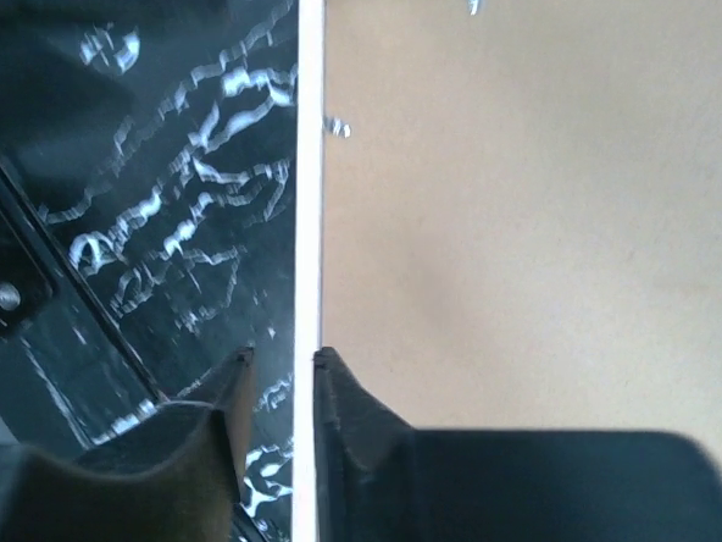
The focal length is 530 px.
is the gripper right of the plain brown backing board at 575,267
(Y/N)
N.
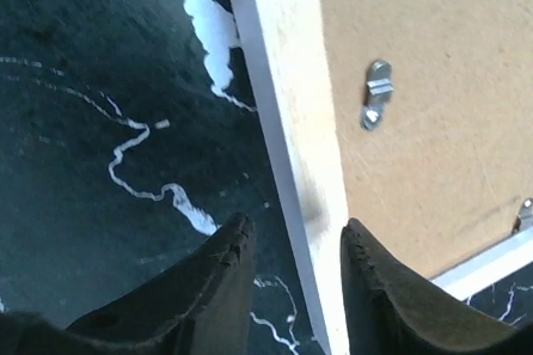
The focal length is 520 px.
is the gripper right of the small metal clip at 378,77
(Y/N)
N.
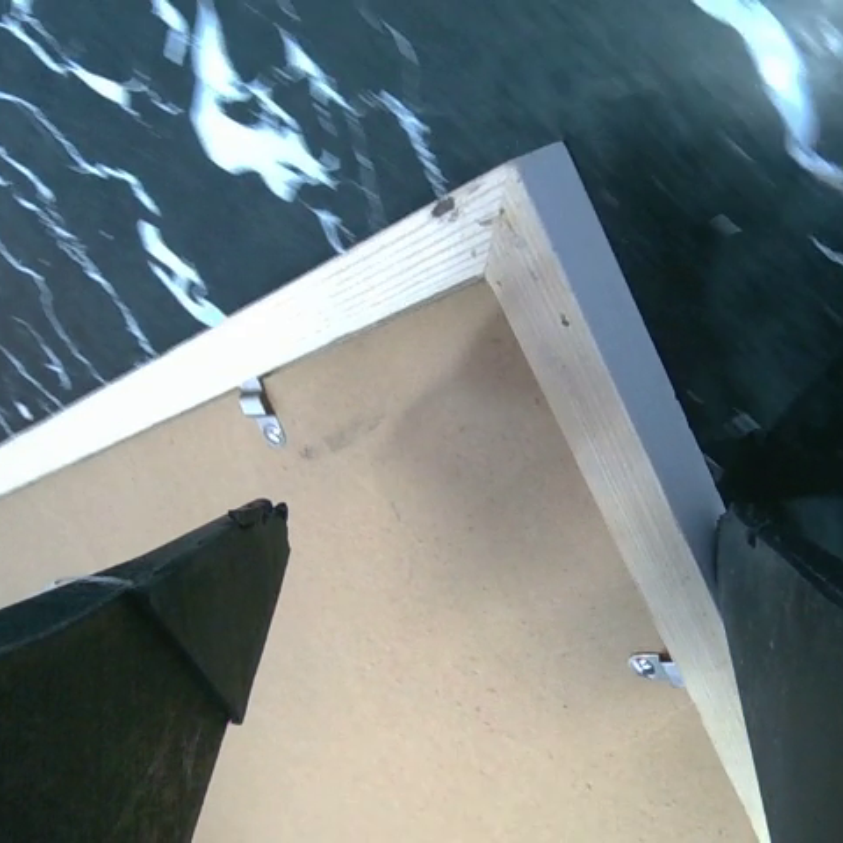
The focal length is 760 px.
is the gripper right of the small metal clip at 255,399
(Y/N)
Y.
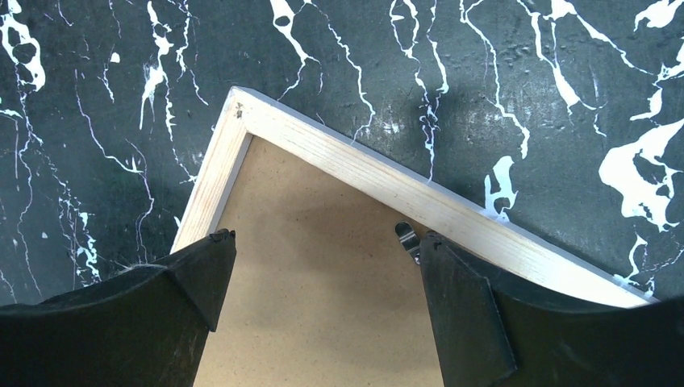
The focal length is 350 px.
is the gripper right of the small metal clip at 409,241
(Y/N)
N.
